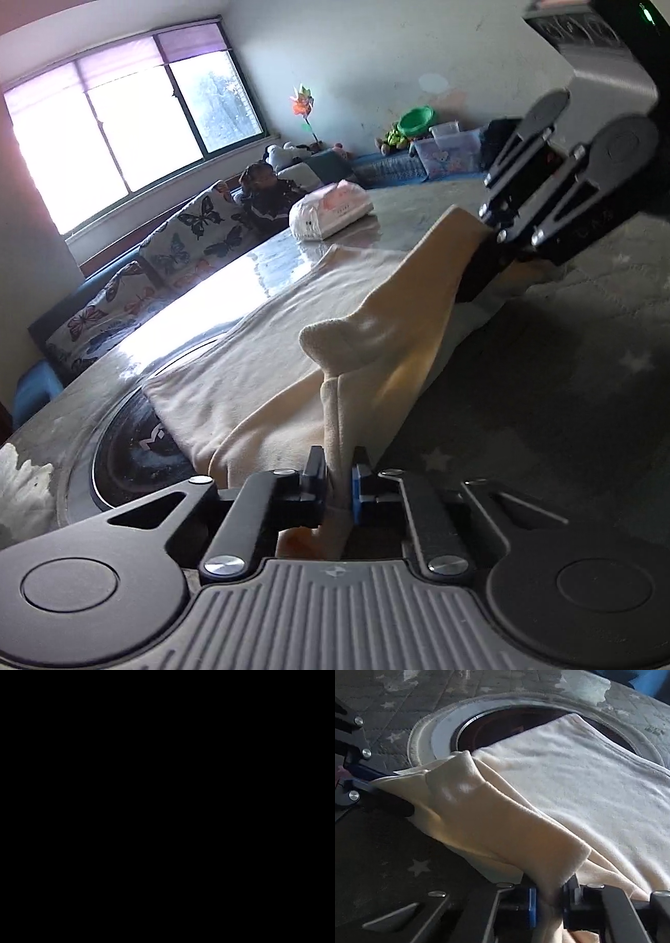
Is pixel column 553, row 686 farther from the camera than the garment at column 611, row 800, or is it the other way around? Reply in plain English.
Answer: Pixel column 553, row 686 is further away.
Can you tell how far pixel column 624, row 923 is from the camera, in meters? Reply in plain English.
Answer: Maybe 0.072 metres.
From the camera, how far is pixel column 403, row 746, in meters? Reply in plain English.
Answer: Maybe 0.348 metres.
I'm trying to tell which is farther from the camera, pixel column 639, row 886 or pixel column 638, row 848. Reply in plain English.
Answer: pixel column 638, row 848
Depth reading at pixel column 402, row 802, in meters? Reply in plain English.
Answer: Its depth is about 0.215 metres.
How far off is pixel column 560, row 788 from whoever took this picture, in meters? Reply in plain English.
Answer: The depth is 0.305 metres.
